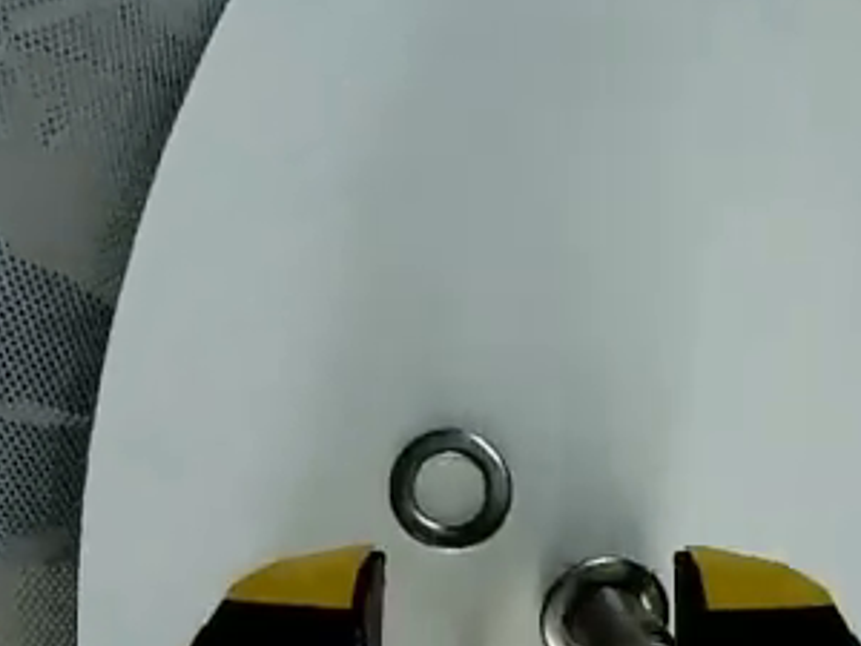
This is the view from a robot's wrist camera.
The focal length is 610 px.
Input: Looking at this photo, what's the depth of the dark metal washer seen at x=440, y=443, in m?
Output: About 0.179 m
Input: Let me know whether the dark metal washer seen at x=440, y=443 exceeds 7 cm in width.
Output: No
